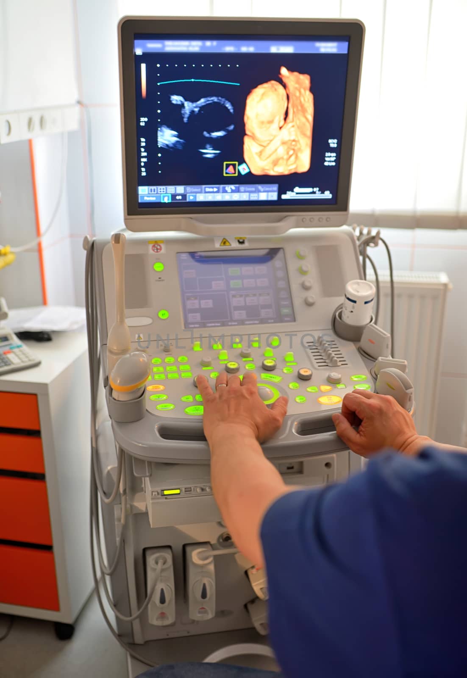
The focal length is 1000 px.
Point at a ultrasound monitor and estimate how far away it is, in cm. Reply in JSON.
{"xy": [237, 123], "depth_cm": 171.4}
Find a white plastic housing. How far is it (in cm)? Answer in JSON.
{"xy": [162, 586], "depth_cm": 179.5}
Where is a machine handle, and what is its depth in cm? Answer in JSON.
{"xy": [198, 447], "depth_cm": 149.9}
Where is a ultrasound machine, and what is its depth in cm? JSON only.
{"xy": [221, 307], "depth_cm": 174.7}
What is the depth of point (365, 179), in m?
2.329
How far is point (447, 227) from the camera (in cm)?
232.4
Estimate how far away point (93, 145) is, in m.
2.366
